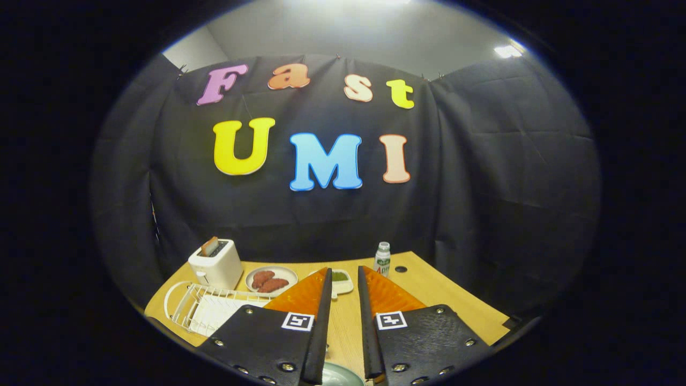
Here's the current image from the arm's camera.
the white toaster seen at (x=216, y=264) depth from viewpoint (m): 0.37
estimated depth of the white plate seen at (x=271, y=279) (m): 0.52
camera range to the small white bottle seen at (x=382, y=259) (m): 0.51
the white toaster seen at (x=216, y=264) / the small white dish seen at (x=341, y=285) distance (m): 0.41
